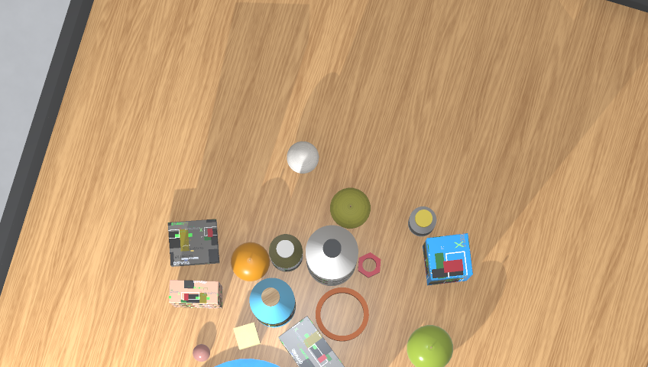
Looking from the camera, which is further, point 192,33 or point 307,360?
point 192,33

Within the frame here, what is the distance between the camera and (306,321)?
386.5cm

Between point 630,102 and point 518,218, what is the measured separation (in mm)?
287

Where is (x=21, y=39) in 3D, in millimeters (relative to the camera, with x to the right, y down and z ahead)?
(-658, -314, 5057)

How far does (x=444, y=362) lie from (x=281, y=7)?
0.696 meters

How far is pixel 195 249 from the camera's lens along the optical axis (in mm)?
4066

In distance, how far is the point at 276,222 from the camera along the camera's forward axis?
409.9 centimetres

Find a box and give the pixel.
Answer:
(196, 293)

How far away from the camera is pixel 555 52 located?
13.551 ft

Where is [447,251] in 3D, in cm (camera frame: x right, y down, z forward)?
(20.8, 11.5, 390.9)

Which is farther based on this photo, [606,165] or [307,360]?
[606,165]

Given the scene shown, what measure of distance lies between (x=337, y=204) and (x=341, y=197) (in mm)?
14

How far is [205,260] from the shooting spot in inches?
160.00

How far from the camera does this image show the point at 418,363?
4015 mm

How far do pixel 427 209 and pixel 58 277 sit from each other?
661 mm

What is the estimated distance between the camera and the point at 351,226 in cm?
405.3

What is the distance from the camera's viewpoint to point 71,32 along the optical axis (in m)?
4.007
